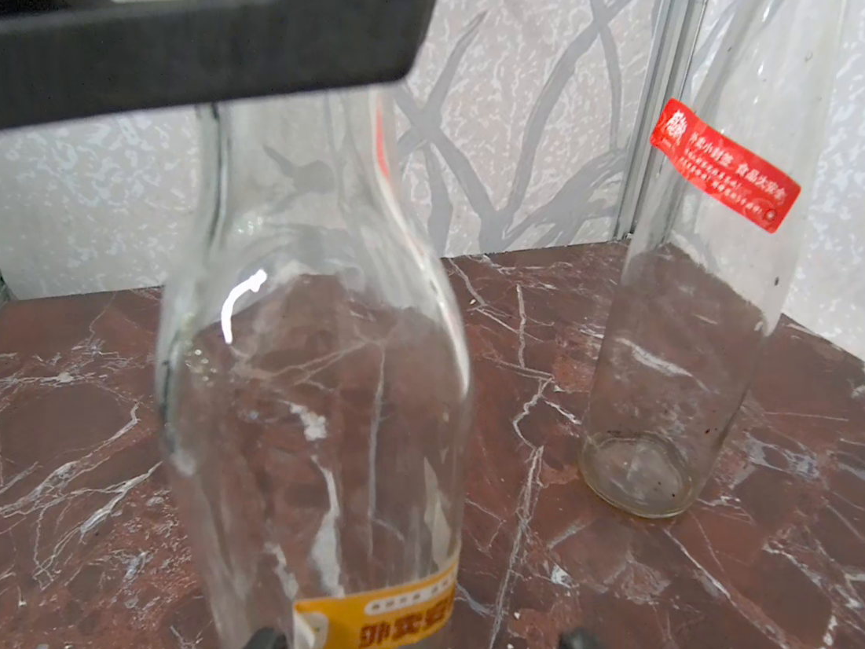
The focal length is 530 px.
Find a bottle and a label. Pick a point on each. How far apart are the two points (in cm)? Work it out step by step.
Bottle: pixel (711, 257), depth ≈ 23.4 cm
Label: pixel (721, 169), depth ≈ 21.9 cm
Offset across the image ≈ 3.2 cm
Depth offset = 23.4 - 21.9 = 1.5 cm
Total distance = √(offset across the image² + depth offset²) = √(3.2² + 1.5²) = 3.5 cm
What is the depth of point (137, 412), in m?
0.360
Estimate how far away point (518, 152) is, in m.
0.631
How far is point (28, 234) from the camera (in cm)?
51.3
